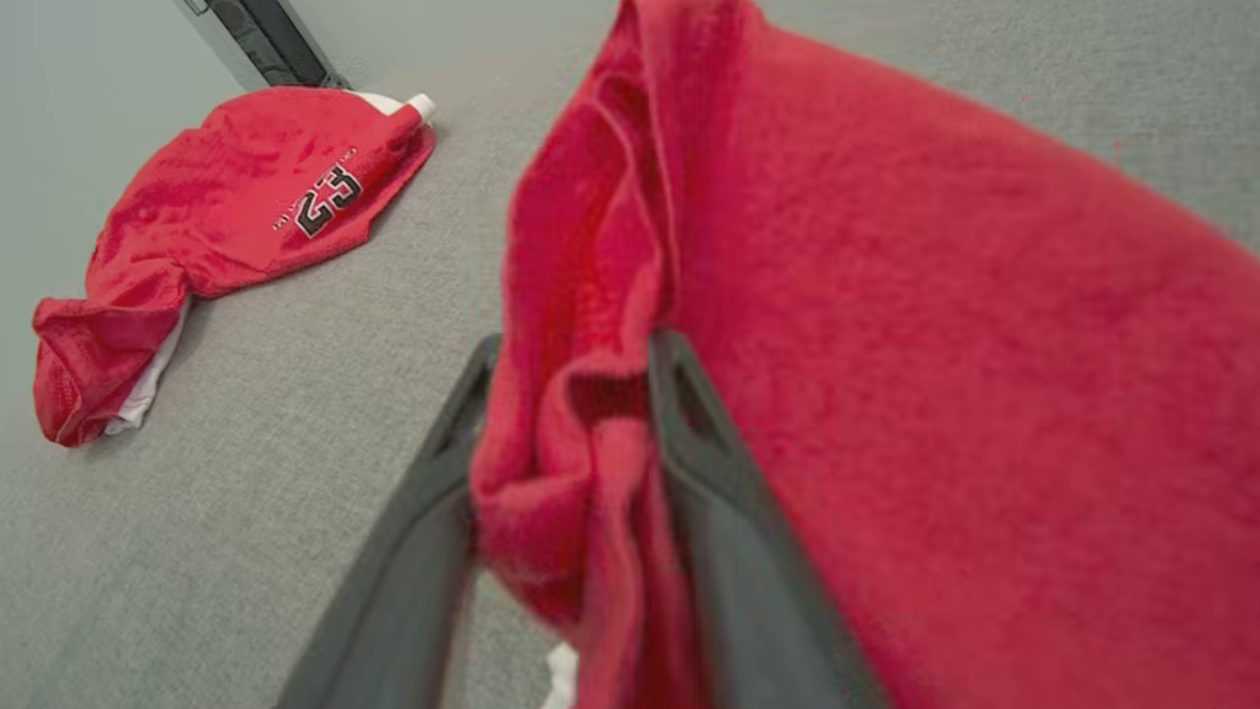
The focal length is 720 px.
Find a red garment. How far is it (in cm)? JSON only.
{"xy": [255, 198], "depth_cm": 46.3}
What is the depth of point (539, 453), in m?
0.084
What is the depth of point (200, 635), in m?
0.228
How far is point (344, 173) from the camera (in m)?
0.370
